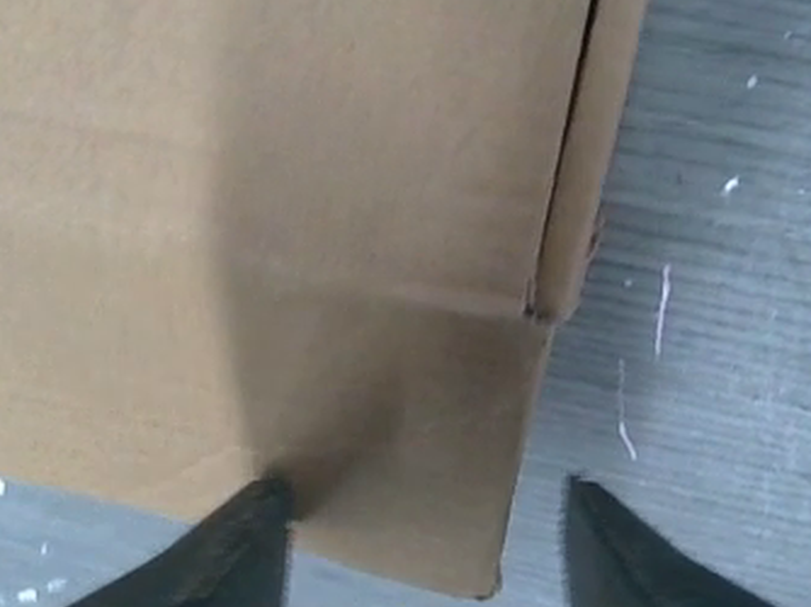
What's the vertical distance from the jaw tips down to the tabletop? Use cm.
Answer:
4.1 cm
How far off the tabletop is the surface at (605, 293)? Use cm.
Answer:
0.0 cm
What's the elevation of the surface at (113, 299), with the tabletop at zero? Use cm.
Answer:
4.4 cm
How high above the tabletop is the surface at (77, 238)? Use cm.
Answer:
4.4 cm
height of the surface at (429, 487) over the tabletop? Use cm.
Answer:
4.3 cm
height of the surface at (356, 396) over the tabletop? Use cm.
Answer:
4.4 cm
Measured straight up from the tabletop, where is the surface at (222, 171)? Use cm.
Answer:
4.4 cm
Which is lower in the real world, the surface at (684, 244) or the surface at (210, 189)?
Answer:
The surface at (684, 244)
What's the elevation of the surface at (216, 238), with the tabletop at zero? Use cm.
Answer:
4.4 cm
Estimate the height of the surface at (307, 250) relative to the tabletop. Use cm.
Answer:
4.4 cm
